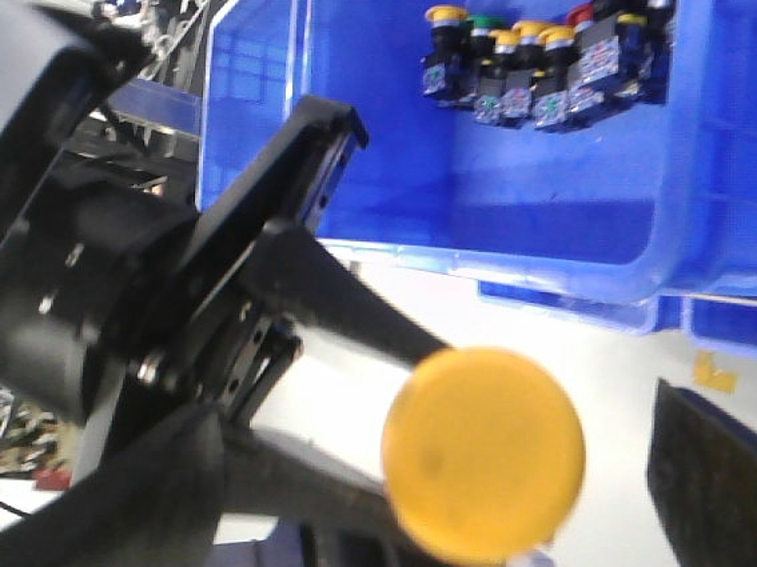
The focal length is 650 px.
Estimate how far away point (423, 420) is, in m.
0.112
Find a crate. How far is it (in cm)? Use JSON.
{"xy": [684, 163], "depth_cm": 21.9}
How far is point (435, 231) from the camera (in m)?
0.630
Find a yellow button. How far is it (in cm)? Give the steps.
Location: (482, 434)
Opposite edges: (383, 458), (584, 458)
Size in pixels = 584 - 383 = 201 px
True size ≈ 3.4 cm
Distance = focal length × true size / size in pixels = 650 × 3.4 / 201 = 11.0 cm
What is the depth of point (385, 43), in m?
0.598
